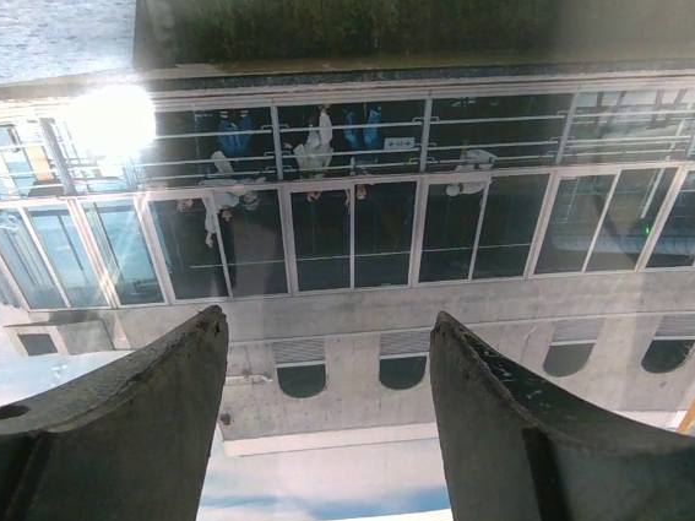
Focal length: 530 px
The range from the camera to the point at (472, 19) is 11 cm.
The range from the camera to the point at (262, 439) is 20 cm.
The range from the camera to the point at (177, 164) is 13 cm.
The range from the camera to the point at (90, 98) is 12 cm.
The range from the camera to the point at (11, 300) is 15 cm.
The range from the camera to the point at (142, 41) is 11 cm.
